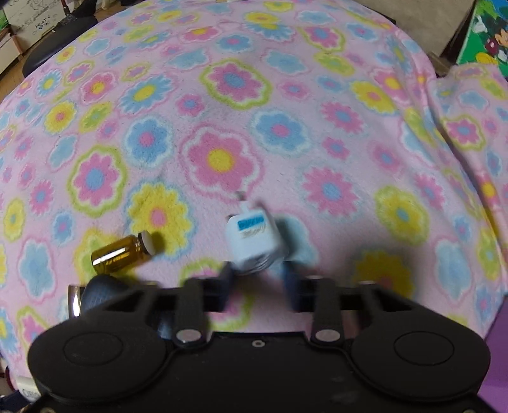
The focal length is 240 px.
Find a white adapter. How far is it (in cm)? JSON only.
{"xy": [254, 241], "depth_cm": 13.6}
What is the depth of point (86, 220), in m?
0.170
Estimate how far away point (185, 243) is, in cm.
17.1
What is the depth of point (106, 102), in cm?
22.1
